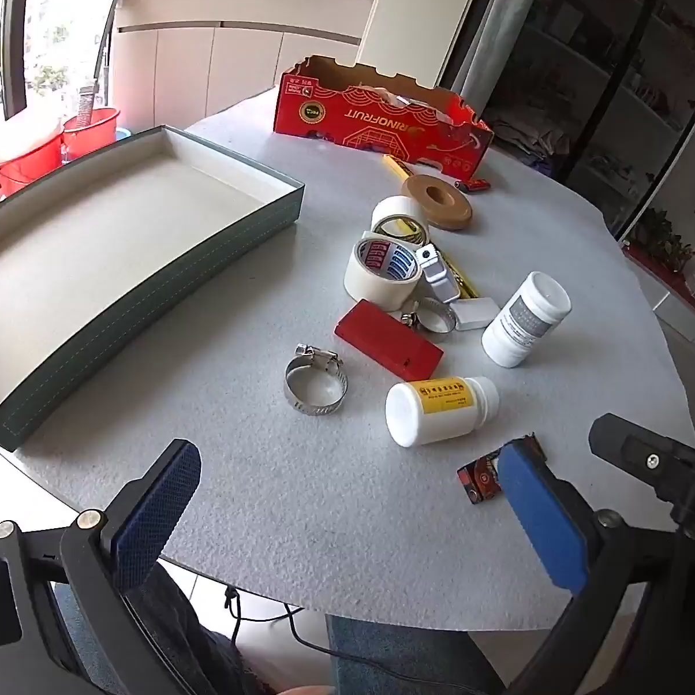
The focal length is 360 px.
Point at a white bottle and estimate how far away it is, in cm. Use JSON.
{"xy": [425, 412], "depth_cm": 17.2}
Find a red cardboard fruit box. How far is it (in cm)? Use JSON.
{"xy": [358, 107], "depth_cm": 38.3}
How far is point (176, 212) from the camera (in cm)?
26.1
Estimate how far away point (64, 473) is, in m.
0.13
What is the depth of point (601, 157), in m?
1.13
